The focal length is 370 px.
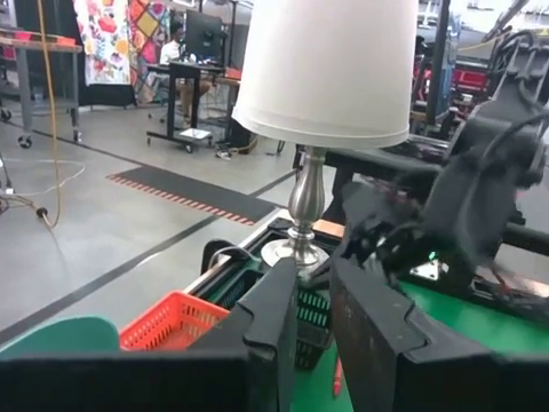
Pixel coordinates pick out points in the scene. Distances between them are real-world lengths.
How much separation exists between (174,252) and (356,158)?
1.585m

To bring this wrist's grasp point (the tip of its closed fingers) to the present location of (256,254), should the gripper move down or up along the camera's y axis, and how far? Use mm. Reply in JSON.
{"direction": "down", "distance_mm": 70}

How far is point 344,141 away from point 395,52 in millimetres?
129

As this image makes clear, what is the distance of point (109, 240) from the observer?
2.348 m

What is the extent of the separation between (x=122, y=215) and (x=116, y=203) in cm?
22.4

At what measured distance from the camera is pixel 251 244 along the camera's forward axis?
71.1 centimetres

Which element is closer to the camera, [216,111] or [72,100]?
[72,100]

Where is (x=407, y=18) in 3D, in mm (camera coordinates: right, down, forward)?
(167, -234, 459)

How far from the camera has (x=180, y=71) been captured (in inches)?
167.82

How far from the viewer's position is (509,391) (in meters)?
0.035

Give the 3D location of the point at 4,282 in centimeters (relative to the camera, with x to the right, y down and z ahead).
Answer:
(-134.3, 37.8, 184.1)

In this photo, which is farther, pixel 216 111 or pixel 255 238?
pixel 216 111

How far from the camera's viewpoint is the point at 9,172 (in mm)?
3104

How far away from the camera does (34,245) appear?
7.147ft

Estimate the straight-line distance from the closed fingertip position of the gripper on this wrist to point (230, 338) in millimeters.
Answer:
52

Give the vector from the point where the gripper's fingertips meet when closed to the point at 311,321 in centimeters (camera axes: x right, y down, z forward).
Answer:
(4.2, 14.6, 42.4)

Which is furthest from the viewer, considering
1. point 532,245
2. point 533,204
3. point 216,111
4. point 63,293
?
point 216,111

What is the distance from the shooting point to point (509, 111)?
1.197 feet

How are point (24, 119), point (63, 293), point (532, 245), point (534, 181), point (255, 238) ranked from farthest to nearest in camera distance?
1. point (24, 119)
2. point (63, 293)
3. point (532, 245)
4. point (255, 238)
5. point (534, 181)

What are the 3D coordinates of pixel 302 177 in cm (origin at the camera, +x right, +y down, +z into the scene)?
(4.6, -4.6, 60.6)

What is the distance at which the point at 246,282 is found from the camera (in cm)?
55.2

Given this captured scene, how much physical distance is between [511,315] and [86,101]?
5.695 meters

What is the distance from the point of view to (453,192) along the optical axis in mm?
293

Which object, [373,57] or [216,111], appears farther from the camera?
[216,111]

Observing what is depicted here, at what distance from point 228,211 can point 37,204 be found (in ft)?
4.479

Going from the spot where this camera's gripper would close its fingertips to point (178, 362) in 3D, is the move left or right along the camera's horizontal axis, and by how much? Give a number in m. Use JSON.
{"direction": "left", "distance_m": 0.021}

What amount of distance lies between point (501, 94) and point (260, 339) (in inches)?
16.87
